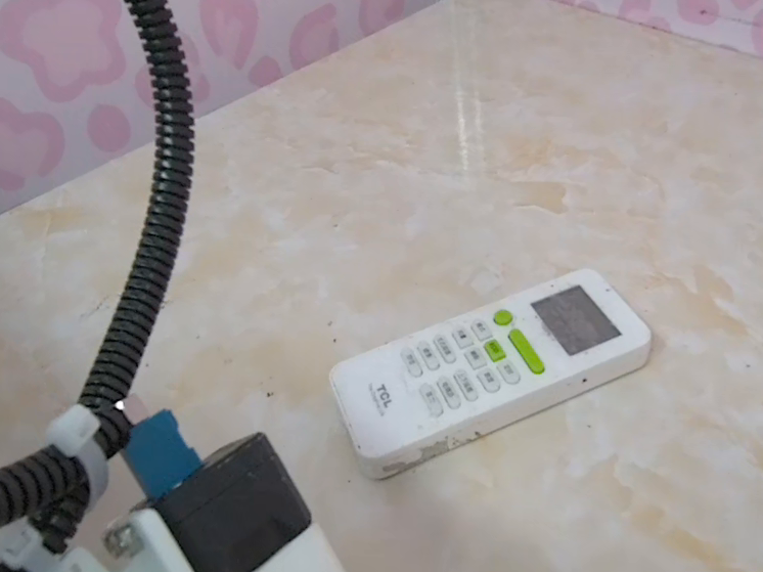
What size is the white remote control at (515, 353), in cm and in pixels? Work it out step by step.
Physical size ~ 13.9 cm
Edges: (346, 427), (628, 305)
Apparent size = sqrt((628 - 346)**2 + (427 - 305)**2) = 307 px
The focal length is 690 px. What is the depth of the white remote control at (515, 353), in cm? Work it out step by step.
Distance from the camera = focal length * physical size / apparent size = 690 * 13.9 / 307 = 31.2 cm
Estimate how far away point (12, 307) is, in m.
0.39
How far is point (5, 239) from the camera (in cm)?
43.2
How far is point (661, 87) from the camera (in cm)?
48.5
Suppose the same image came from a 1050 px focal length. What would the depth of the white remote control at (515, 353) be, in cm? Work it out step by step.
Distance from the camera = focal length * physical size / apparent size = 1050 * 13.9 / 307 = 47.5 cm
